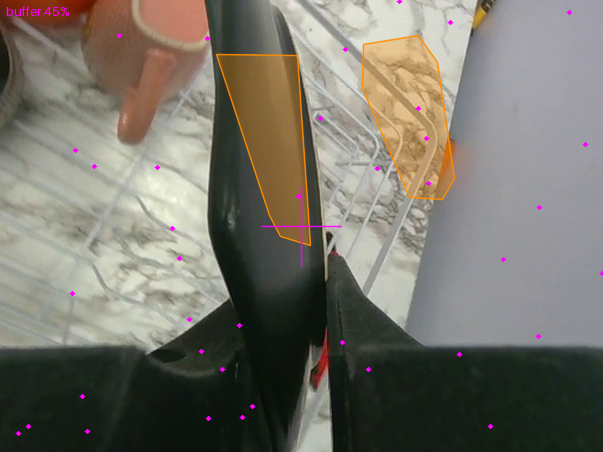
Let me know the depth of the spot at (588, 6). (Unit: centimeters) 49.9
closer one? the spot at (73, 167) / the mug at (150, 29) mug at (150, 29)
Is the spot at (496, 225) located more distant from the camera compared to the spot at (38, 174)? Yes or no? Yes.
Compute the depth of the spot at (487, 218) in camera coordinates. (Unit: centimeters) 53.6
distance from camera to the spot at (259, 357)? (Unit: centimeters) 8.2
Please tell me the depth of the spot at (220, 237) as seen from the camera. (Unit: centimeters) 7.6
